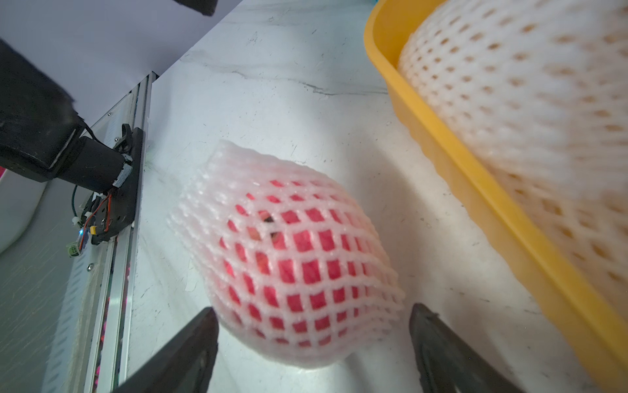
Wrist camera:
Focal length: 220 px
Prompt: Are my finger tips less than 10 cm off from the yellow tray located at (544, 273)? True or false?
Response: true

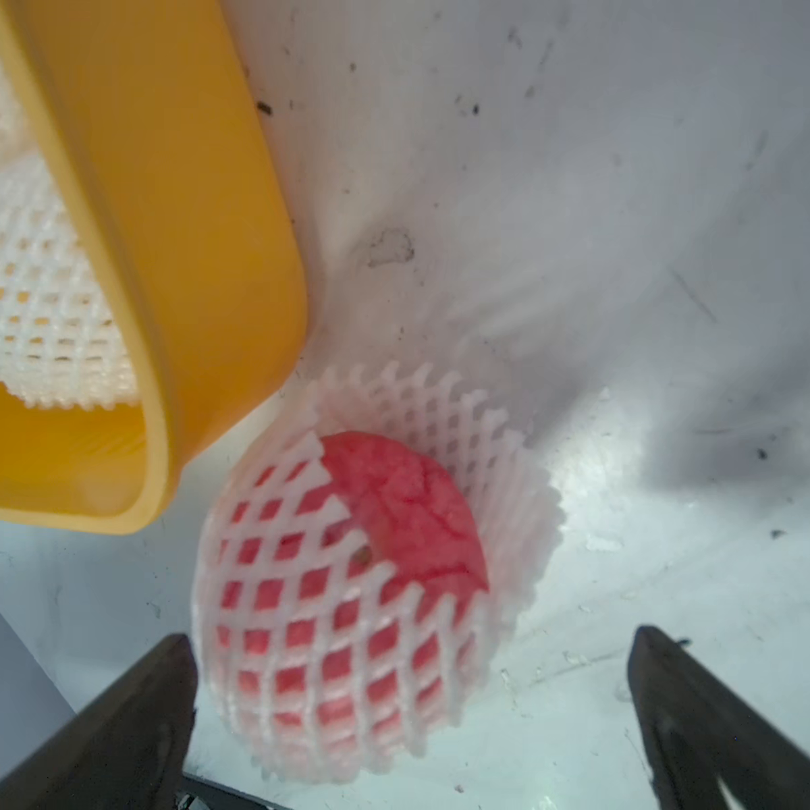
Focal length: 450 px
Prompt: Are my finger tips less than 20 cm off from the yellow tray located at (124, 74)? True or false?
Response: true

